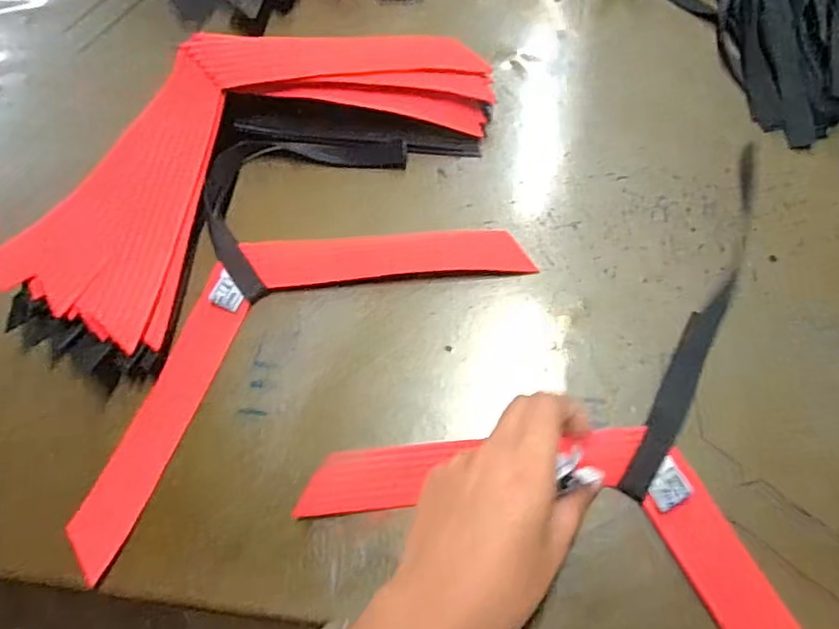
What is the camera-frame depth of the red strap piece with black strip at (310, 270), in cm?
38.2
